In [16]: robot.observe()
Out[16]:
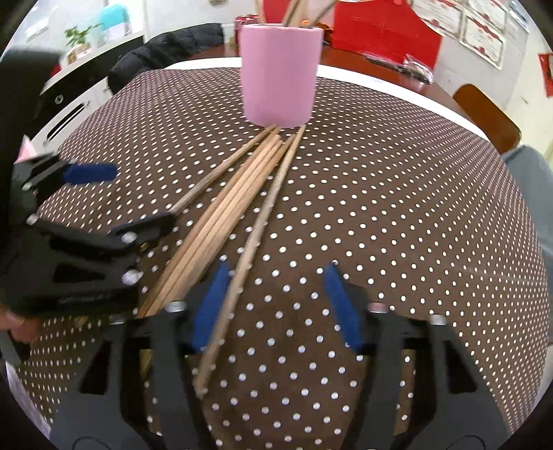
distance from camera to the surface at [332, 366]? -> Approx. 0.092 meters.
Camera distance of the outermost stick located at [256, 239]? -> Approx. 0.136 meters.
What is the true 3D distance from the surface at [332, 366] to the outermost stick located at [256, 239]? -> Approx. 0.091 meters.
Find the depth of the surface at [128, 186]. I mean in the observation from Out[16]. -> Approx. 0.163 meters.
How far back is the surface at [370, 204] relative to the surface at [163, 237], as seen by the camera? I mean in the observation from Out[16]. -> Approx. 0.021 meters.
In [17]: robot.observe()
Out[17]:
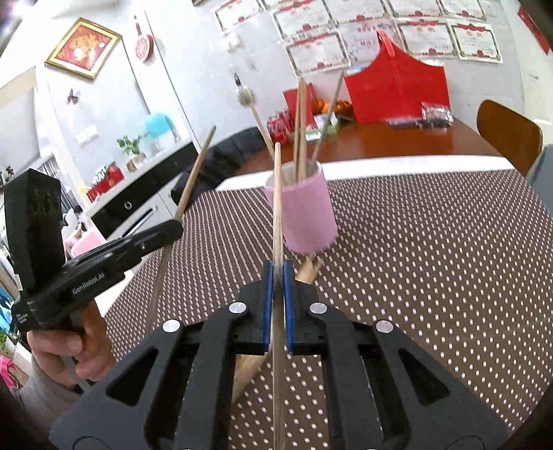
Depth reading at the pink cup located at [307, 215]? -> Approx. 0.264 meters.
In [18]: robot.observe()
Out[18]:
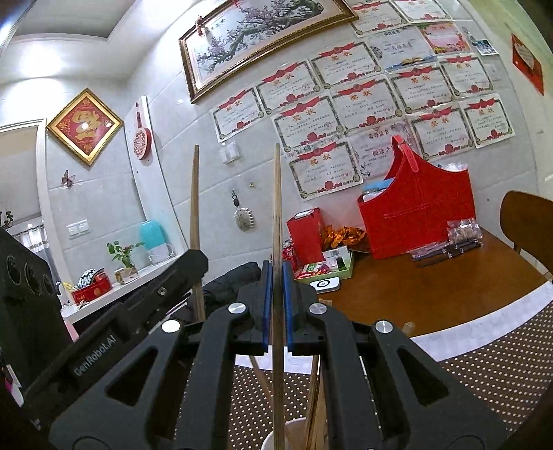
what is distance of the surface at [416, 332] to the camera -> Approx. 0.286 meters.
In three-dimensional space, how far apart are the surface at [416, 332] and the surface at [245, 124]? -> Approx. 1.009 meters.
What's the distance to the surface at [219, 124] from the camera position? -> Approx. 1.001 meters.
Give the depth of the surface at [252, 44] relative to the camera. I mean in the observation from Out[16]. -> Approx. 0.146 meters.
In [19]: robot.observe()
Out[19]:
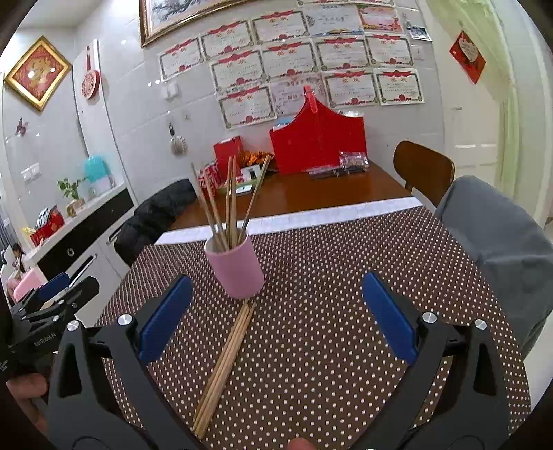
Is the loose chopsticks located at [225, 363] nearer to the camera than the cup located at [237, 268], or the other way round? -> The loose chopsticks.
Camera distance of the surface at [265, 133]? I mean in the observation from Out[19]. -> Approx. 1.046 meters.
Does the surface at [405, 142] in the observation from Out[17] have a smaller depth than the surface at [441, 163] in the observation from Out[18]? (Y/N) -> Y.
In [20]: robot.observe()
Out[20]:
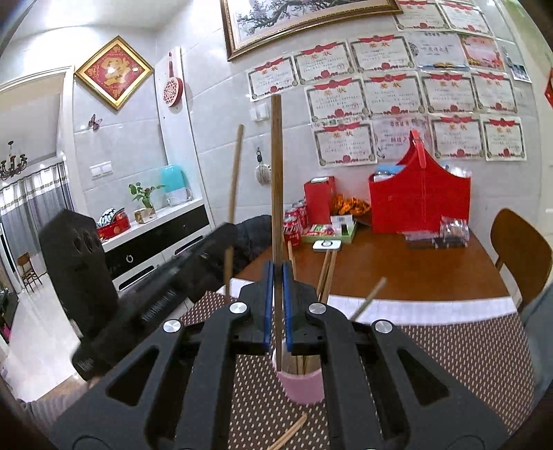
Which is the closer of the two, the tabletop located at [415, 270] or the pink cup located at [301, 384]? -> The pink cup.
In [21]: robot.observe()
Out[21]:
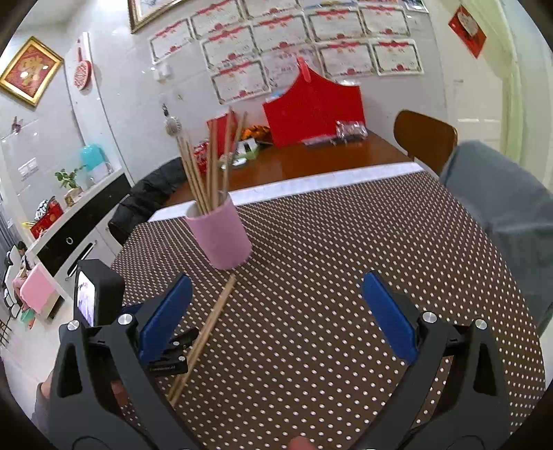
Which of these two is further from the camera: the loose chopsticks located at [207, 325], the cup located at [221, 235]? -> The cup.
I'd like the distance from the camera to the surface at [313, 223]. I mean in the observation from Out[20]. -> Approx. 0.934 meters.
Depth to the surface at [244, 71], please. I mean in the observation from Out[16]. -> Approx. 0.177 meters.
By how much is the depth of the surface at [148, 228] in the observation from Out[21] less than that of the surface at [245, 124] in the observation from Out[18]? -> 0.395 meters.
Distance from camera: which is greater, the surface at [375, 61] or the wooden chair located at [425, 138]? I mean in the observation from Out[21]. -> The surface at [375, 61].
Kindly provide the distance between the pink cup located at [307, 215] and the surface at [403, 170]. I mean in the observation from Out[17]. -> Approx. 0.262 meters.
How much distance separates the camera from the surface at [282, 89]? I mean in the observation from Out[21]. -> Approx. 0.916 meters.
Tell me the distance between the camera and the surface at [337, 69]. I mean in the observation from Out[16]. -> Approx. 0.363 meters.
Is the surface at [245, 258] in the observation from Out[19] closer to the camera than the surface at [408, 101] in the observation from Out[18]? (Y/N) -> Y.
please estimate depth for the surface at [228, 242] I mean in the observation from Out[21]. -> Approx. 0.326 meters.
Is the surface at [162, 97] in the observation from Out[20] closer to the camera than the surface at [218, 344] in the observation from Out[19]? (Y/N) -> N.
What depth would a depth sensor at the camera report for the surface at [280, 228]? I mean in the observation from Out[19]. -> Approx. 0.548 meters.
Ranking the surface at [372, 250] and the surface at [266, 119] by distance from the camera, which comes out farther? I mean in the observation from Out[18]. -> The surface at [266, 119].
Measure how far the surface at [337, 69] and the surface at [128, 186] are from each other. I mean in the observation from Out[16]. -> Approx. 0.435 meters.
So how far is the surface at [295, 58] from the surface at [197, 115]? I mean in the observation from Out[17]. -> Approx. 0.754 meters.
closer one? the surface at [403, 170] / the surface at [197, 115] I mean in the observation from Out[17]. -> The surface at [403, 170].
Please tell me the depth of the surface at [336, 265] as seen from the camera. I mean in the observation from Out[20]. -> Approx. 0.624 meters.
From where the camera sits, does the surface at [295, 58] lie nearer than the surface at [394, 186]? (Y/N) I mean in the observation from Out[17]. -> N.
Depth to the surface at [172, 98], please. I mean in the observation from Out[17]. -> Approx. 1.197 meters.
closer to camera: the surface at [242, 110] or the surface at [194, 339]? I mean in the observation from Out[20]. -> The surface at [194, 339].
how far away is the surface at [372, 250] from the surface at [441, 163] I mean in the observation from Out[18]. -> Approx. 0.462 meters.
